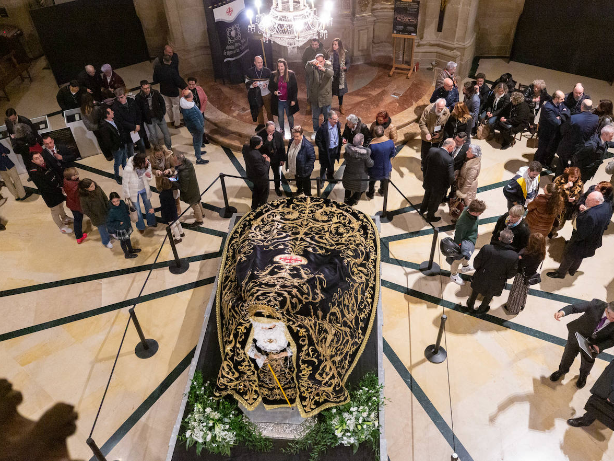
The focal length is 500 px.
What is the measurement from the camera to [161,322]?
6068mm

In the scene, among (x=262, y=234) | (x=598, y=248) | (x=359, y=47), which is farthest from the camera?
(x=359, y=47)

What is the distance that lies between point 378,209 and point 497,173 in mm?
2273

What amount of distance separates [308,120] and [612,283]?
5.73 m

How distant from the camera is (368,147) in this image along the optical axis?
6.93m

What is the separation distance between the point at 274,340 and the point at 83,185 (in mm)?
3648

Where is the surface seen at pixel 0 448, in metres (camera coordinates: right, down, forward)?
(-3.11, 2.21, 5.05)

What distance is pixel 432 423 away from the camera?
494 cm

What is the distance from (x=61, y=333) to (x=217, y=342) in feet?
6.78

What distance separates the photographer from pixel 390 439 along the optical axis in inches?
190

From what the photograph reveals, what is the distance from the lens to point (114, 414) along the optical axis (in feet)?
16.9

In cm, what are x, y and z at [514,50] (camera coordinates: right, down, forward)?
(487, -421, 1167)

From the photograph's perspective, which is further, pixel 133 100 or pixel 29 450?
pixel 133 100

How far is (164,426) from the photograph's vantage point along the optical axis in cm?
503

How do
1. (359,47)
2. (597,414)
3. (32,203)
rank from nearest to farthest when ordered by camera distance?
(597,414), (32,203), (359,47)

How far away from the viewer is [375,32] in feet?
37.3

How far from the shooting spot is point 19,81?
11.8 m

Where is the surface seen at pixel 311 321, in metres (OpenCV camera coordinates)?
(0.04, 0.81, 4.41)

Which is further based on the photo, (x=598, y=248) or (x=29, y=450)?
(x=598, y=248)

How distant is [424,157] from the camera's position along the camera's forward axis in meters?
8.02

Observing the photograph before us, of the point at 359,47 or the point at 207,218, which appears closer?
the point at 207,218

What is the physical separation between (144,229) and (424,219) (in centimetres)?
418

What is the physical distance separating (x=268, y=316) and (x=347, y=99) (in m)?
6.93
